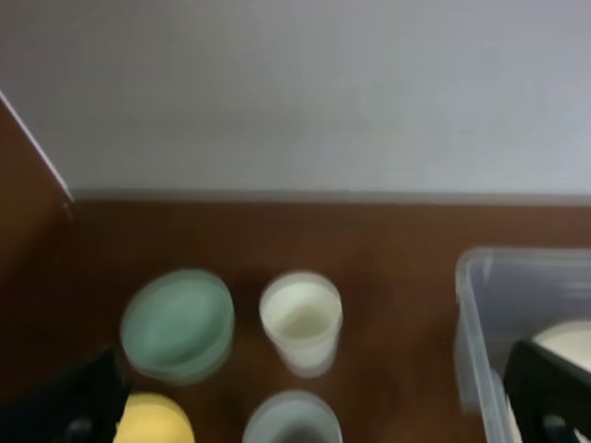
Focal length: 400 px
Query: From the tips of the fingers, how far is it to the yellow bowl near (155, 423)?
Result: 365mm
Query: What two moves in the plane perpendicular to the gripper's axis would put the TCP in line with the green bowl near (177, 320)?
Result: 172mm to the left, then 244mm down
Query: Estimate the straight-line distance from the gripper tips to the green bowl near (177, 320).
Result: 428mm
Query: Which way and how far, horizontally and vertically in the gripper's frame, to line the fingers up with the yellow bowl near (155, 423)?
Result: 159mm to the left, then 270mm down
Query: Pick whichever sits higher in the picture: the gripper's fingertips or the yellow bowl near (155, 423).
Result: the gripper's fingertips
